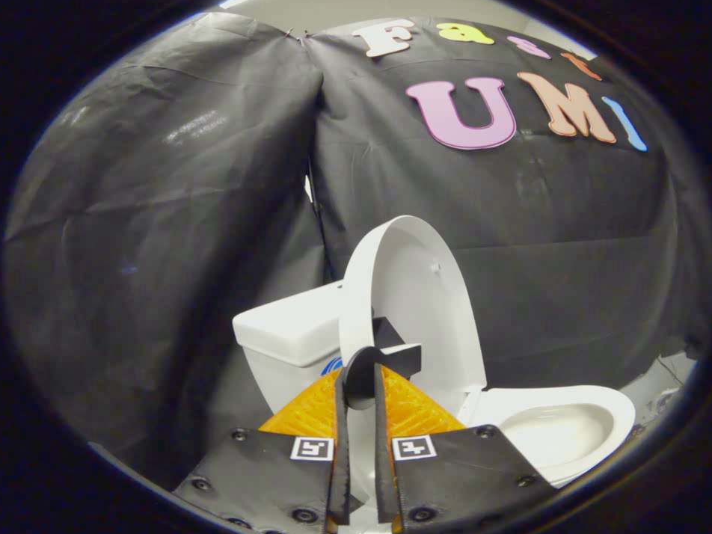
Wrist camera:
Operator: The spot at (341, 112) is how far from the spot at (518, 241)? Answer in mm. Just the number.
Robot: 681
Operator: Give me the depth of the spot at (316, 441). Answer in mm. Just the number.
Robot: 61
Operator: Please report the distance between the lens and the spot at (410, 440). Answer in mm. Just the number.
Robot: 60
Operator: Which is closer: the spot at (341, 112), the spot at (518, 241)?
Robot: spot at (518, 241)
